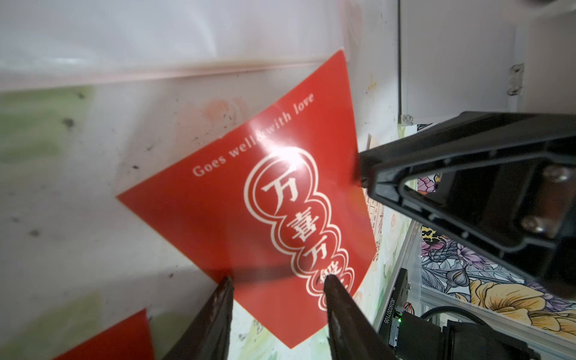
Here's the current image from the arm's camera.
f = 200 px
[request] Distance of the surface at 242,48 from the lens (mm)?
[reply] 91 mm
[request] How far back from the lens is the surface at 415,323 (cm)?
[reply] 29.5 cm
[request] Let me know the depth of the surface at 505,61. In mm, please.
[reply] 222 mm
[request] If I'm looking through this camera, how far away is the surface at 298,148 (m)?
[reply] 0.086 m
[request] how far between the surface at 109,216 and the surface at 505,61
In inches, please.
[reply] 14.3 in
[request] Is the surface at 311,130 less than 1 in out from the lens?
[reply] No
